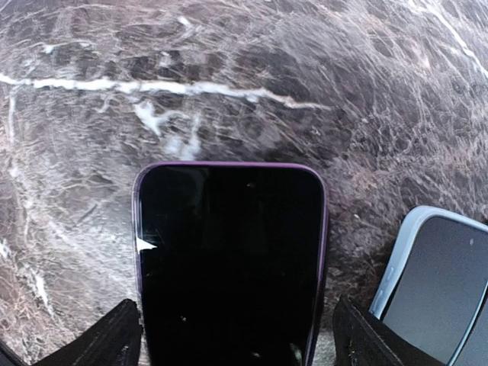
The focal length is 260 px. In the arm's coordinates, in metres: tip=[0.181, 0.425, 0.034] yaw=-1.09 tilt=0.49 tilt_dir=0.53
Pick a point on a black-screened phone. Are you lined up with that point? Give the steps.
Black-screened phone: at (229, 260)
Where the gripper would land: (238, 312)
Gap right in the image ~ -0.003 m
Gap up in the image ~ 0.023 m
Image right, in the arm's axes = (cos(yaw), sin(yaw)) = (cos(-1.09), sin(-1.09)) = (0.462, -0.887)
Image up, in the arm's axes = (-sin(yaw), cos(yaw)) = (0.887, 0.462)
Move = gap right * image right + gap up * image up = -0.003 * (0.462, -0.887) + 0.023 * (0.887, 0.462) = (0.019, 0.013) m
Target = tip + move = (0.181, 0.425) + (0.019, 0.013) = (0.200, 0.438) m
Length of the move = sqrt(0.019**2 + 0.013**2) = 0.023 m
Lined up (within 0.02 m)? 0.023 >= 0.02, so no
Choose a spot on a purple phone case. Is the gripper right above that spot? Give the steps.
Purple phone case: at (229, 165)
Where the gripper would land: (238, 312)
Gap right in the image ~ -0.002 m
Gap up in the image ~ 0.059 m
Image right, in the arm's axes = (cos(yaw), sin(yaw)) = (cos(-1.09), sin(-1.09)) = (0.462, -0.887)
Image up, in the arm's axes = (-sin(yaw), cos(yaw)) = (0.887, 0.462)
Move = gap right * image right + gap up * image up = -0.002 * (0.462, -0.887) + 0.059 * (0.887, 0.462) = (0.051, 0.029) m
Target = tip + move = (0.181, 0.425) + (0.051, 0.029) = (0.232, 0.454) m
Length of the move = sqrt(0.051**2 + 0.029**2) = 0.059 m
Lined up (within 0.02 m)? 0.059 >= 0.02, so no
